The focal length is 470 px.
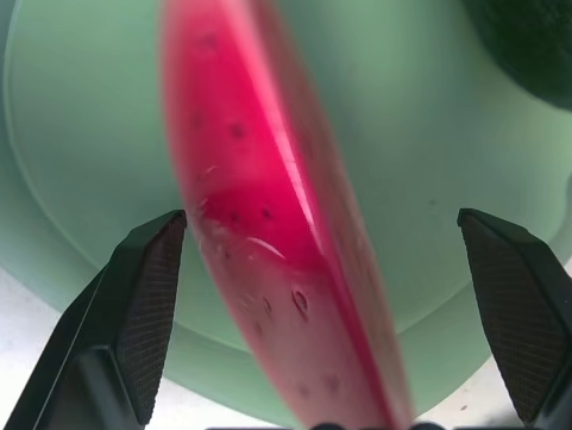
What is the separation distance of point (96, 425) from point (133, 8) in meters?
0.110

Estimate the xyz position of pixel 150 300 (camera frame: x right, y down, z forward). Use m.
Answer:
(-0.028, 0.018, 0.097)

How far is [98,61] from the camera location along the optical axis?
0.443 ft

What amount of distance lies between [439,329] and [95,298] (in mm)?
123

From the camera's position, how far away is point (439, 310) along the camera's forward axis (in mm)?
167

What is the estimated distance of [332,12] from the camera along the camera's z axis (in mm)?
143

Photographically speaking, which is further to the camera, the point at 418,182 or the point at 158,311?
the point at 418,182

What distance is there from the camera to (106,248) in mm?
147

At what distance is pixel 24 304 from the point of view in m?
0.144

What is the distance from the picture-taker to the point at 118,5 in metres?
0.133

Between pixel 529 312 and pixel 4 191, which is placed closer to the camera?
pixel 529 312

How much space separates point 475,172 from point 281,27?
0.264 feet

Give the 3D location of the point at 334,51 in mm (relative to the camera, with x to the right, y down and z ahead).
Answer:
(15, -51, 145)

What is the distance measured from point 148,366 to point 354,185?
0.087m

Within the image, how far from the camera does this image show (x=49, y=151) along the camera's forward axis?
0.454 feet

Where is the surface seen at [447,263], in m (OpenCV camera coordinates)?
(0.056, 0.017, 0.164)

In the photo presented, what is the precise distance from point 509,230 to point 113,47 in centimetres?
11.8

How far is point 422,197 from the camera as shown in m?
0.157

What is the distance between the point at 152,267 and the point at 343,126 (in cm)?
7.9

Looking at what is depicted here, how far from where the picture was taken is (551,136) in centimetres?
16.2
